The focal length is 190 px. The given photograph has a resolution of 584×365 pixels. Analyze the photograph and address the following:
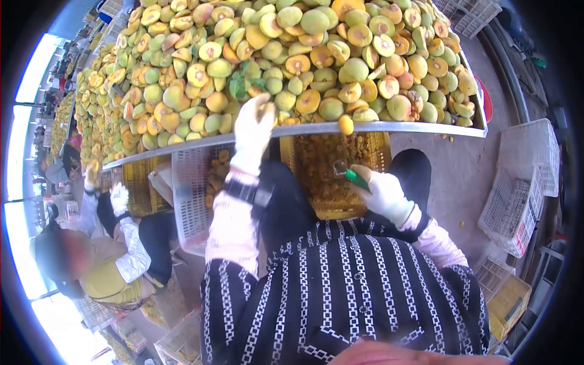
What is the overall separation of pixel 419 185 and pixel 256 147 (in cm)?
41.8

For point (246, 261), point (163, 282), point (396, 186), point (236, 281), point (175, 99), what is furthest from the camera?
point (163, 282)

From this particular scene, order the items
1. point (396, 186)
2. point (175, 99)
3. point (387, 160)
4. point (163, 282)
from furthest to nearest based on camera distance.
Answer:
1. point (163, 282)
2. point (387, 160)
3. point (175, 99)
4. point (396, 186)

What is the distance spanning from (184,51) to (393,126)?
1.824 ft

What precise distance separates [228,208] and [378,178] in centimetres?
28.4

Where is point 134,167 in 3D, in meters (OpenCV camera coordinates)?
(-1.075, -0.109, 0.953)

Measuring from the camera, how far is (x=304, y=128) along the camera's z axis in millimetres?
398

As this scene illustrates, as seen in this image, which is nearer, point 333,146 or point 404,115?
point 404,115

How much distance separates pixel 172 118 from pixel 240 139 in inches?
10.67

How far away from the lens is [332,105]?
387 millimetres

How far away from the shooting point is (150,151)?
0.52 metres

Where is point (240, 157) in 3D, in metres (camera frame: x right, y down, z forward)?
(-0.093, -0.049, 0.338)

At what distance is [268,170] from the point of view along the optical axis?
41.4 cm

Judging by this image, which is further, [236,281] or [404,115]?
[404,115]

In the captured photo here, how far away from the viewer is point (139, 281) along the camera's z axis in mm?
571

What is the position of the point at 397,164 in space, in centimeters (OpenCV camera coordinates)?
(31.8, -5.4, 48.3)

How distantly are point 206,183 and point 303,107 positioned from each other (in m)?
0.70

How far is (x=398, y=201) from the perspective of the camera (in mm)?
314

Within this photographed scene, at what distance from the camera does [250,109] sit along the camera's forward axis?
33.5cm

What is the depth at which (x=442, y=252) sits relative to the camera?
0.25 metres

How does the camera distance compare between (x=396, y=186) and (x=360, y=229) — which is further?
(x=360, y=229)

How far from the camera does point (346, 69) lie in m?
0.34

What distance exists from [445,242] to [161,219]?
1034 millimetres
